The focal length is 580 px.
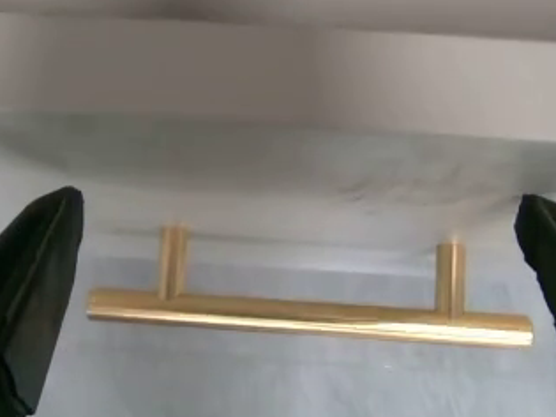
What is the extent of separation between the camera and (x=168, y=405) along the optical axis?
2.020 ft

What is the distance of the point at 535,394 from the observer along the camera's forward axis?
0.63 metres

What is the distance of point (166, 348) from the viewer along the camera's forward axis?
627mm

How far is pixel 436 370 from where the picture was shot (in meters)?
0.63

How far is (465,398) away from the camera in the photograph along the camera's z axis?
2.043 ft

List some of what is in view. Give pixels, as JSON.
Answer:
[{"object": "handle", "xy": [308, 318]}]

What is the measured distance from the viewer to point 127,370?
0.62m

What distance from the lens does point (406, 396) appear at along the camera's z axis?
2.038 feet
